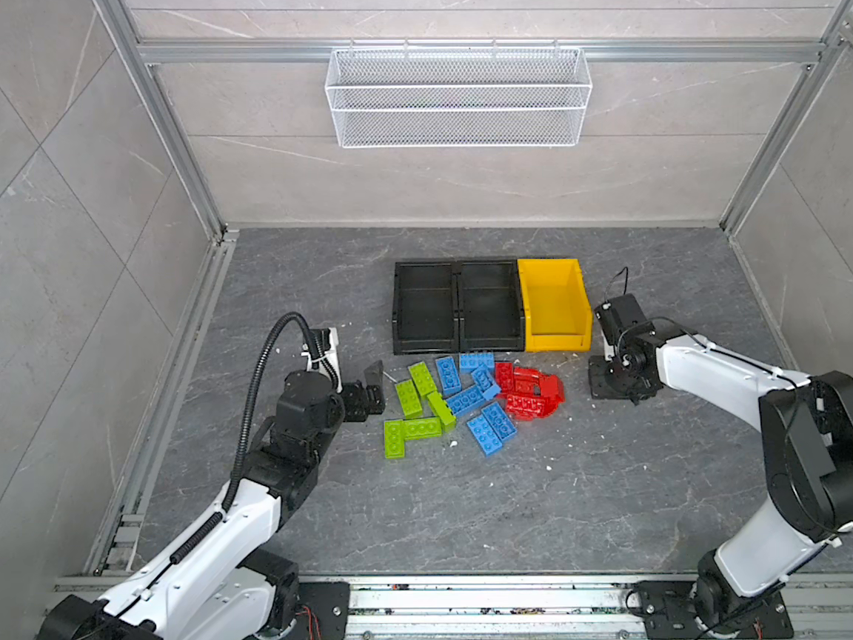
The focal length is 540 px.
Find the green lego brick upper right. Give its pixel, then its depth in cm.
(423, 380), 96.3 cm
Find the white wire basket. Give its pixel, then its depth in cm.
(547, 104), 95.7 cm
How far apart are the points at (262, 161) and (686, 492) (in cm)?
100.6
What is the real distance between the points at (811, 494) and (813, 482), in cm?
1.1
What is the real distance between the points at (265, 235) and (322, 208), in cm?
14.3
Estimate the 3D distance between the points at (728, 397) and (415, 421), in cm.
52.1
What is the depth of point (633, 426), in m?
0.933
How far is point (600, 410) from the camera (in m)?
0.950
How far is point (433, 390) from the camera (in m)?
0.950
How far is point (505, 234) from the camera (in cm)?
122.2
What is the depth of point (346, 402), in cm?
75.9
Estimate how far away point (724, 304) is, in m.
1.104
